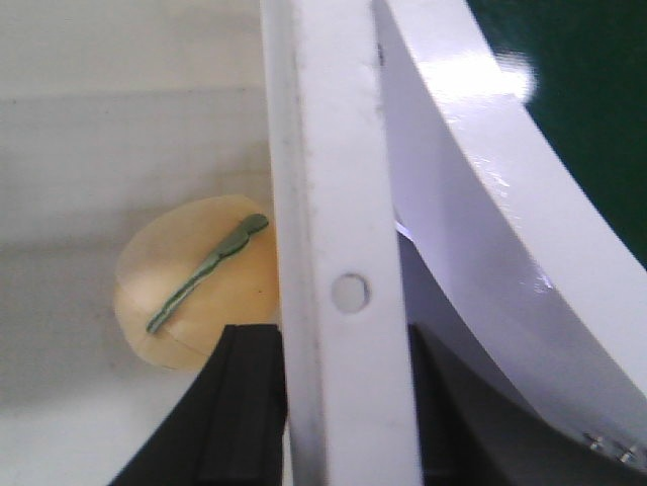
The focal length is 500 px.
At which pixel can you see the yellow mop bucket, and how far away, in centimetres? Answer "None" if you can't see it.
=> None
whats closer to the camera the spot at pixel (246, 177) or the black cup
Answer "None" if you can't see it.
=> None
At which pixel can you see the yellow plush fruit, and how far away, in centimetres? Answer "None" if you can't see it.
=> (193, 285), 21.1 centimeters
